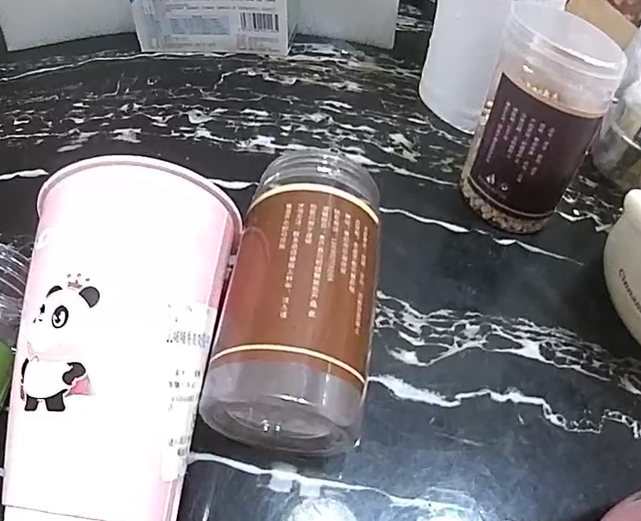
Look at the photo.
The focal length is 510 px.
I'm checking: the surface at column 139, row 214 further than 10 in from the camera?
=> No
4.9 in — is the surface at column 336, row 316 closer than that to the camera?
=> No
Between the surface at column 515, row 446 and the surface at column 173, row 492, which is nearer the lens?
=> The surface at column 173, row 492
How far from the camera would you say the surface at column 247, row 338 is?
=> Approximately 6.6 in
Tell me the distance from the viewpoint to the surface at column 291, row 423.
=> Approximately 6.6 in
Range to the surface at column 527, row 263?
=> Approximately 10.8 in
